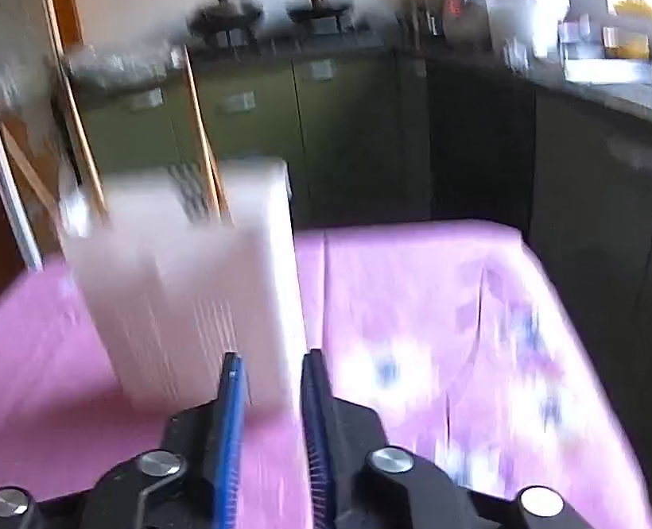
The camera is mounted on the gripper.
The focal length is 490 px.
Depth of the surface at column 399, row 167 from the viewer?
Around 198.5 centimetres.
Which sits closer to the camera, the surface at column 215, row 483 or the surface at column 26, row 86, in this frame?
The surface at column 215, row 483.
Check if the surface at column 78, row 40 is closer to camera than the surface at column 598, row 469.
No.
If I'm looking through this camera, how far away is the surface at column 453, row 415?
Around 31.8 centimetres.
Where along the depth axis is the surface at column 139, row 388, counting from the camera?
Around 33.5 centimetres.
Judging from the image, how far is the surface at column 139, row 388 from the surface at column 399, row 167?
Around 177.7 centimetres.
